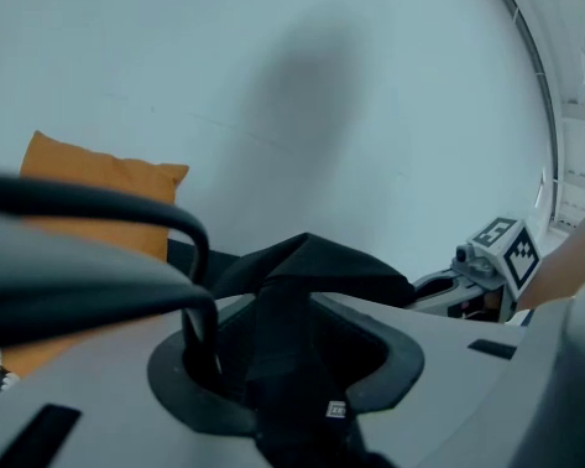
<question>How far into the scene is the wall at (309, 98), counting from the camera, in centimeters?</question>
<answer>35.4</answer>
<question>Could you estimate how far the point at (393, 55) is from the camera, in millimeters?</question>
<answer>341</answer>
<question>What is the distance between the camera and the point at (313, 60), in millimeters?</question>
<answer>314</answer>
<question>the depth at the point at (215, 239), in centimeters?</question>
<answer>44.4</answer>
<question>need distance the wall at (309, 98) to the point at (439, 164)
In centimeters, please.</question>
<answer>50.8</answer>
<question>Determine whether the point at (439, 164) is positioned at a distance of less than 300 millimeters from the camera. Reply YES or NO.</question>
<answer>NO</answer>
